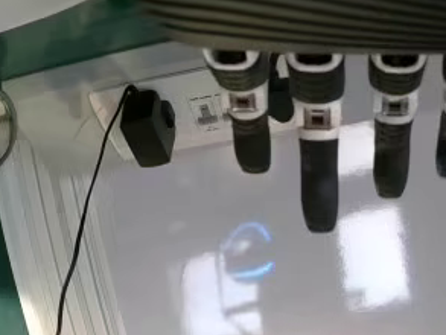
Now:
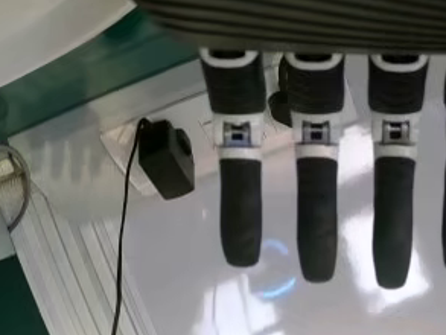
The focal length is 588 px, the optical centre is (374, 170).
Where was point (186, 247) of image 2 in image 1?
[157, 215]
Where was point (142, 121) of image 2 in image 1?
[129, 87]
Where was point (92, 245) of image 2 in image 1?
[68, 198]
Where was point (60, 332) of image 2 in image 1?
[23, 277]
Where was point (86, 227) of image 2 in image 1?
[65, 180]
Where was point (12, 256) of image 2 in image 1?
out of view
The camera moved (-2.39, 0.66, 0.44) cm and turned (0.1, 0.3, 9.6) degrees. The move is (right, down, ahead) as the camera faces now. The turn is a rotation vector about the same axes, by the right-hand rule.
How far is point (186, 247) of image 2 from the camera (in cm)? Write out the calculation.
In image 1: (157, 215)
Lens distortion: too large to triangulate
Depth by eye ~ 53.8 cm
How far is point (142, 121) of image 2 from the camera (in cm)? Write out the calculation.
In image 1: (129, 87)
Lens distortion: too large to triangulate
Depth by eye ~ 43.1 cm
